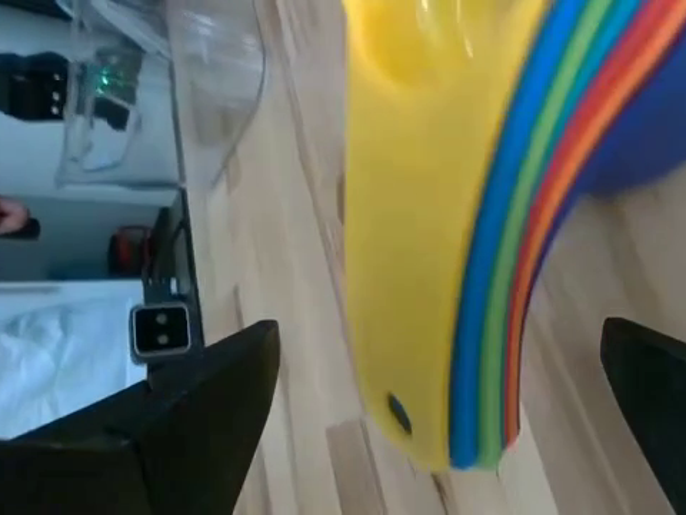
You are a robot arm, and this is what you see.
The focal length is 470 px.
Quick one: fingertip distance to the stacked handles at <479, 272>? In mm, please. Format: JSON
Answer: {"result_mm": 36}
